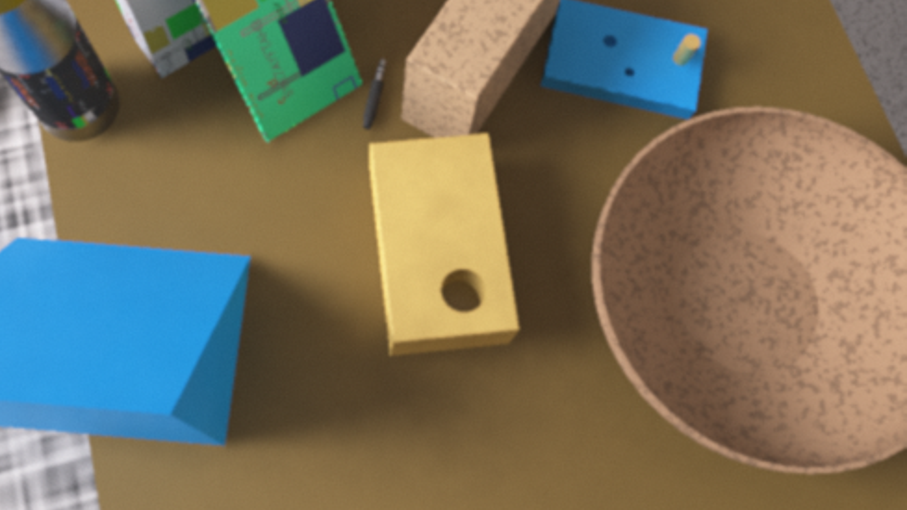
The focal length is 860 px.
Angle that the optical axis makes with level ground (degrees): 72
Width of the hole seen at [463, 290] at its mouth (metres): 0.021
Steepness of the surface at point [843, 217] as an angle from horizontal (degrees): 32
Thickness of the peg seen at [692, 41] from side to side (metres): 0.009
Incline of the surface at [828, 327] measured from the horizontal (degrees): 22
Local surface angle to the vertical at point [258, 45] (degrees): 32
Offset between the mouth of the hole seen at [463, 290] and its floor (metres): 0.022
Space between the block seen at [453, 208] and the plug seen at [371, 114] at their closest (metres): 0.022
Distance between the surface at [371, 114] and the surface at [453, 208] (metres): 0.080
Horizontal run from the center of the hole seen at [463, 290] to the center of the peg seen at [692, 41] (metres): 0.185
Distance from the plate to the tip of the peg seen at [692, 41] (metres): 0.017
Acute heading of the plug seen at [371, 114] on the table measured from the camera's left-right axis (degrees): 79
